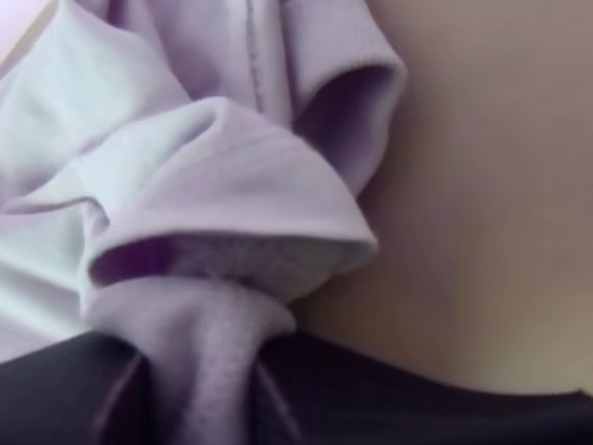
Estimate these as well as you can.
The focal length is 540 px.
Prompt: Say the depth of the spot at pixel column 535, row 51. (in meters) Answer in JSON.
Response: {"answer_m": 0.083}

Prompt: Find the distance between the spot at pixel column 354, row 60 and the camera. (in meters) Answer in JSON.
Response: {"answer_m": 0.088}

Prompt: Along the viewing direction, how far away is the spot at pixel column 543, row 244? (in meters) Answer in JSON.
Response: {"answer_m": 0.084}

